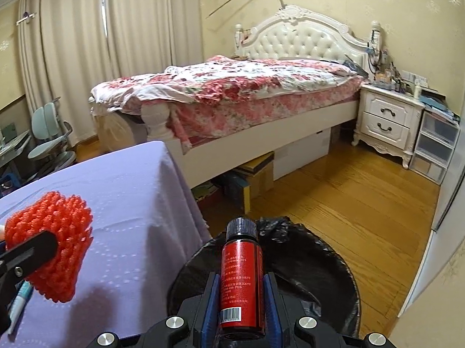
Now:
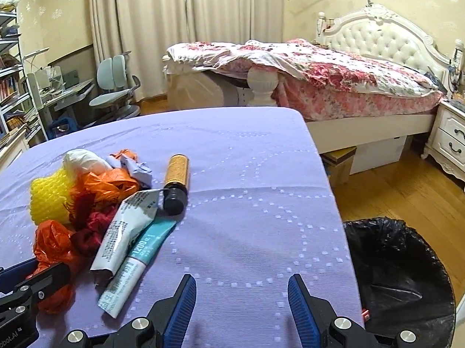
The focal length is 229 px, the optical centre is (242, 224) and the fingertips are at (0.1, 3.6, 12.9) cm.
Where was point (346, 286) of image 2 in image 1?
[128, 303]
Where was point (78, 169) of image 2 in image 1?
out of view
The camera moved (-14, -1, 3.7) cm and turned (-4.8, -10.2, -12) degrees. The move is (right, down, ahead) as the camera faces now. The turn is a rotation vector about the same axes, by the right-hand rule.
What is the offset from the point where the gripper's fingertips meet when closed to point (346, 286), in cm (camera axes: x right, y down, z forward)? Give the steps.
Match in image 1: (128, 303)
Lens distortion: too large to triangulate
Depth ≈ 13.8 cm
Right of the camera ≈ 6.9 cm
Down from the camera ≈ 4.2 cm
Offset = (right, down, depth) - fingertips = (6.9, 4.2, 13.8) - (0.1, 3.6, 12.9) = (6.8, 0.6, 0.9) cm
Between the fingers? no
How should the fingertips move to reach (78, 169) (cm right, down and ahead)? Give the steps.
Match in image 1: out of view, so can't triangulate
Depth ≈ 17.3 cm
Right of the camera ≈ -15.7 cm
Down from the camera ≈ -5.2 cm
Offset = (right, down, depth) - fingertips = (-15.7, -5.2, 17.3) - (0.1, 3.6, 12.9) = (-15.8, -8.8, 4.4) cm
Between the fingers? no
